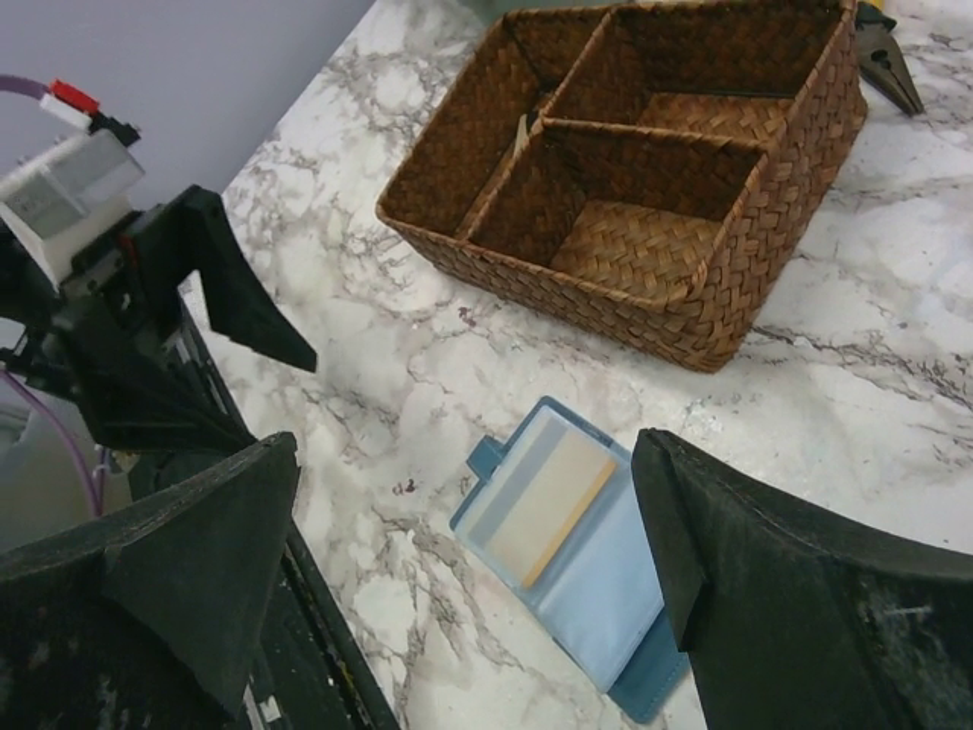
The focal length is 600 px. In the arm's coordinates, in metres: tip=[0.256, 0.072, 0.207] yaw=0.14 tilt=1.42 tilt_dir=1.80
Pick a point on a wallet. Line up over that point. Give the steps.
Wallet: at (549, 516)
Where the gripper would land: (682, 578)
Error right in the image ≈ -0.063 m
Error up in the image ≈ 0.038 m
Image right, in the arm's axes = (cos(yaw), sin(yaw)) = (cos(0.14), sin(0.14)) = (0.990, 0.140)
Image up, in the arm's axes = (-sin(yaw), cos(yaw)) = (-0.140, 0.990)
Move = error right × image right + error up × image up = -0.063 × (0.990, 0.140) + 0.038 × (-0.140, 0.990) = (-0.068, 0.029) m
Target = tip + move = (0.256, 0.072) + (-0.068, 0.029) = (0.188, 0.101) m
Length of the move = √((-0.068)² + 0.029²) = 0.074 m
Lined up before the move (within 0.02 m)? 0.074 ≥ 0.02, so no
